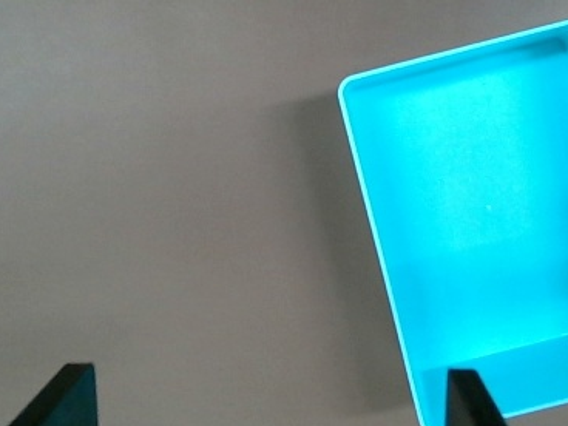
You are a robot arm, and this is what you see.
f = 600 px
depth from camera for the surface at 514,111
approx. 566 mm

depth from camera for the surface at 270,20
approx. 565 mm

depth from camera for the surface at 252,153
approx. 590 mm

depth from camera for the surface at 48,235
approx. 616 mm

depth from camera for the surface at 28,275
approx. 625 mm

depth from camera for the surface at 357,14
approx. 559 mm

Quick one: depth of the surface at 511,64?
approx. 557 mm

